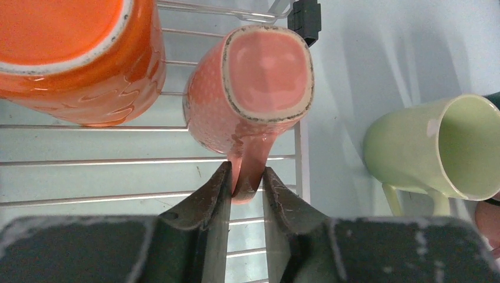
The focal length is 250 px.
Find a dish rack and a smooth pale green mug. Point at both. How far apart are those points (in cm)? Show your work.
Dish rack: at (88, 161), depth ≈ 20.0 cm
Smooth pale green mug: at (413, 147), depth ≈ 21.3 cm
Gap in the image plane ≈ 26.6 cm
Depth gap = 21.3 − 20.0 = 1.3 cm
Distance = √(gap in the image plane² + depth gap²) = √(26.6² + 1.3²) = 26.6 cm
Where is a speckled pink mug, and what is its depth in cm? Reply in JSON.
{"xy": [265, 76], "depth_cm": 9.2}
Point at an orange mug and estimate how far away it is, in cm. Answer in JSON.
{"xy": [77, 59], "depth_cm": 9.0}
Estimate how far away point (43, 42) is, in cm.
8.9
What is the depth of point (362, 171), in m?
0.276
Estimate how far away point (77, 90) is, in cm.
9.6
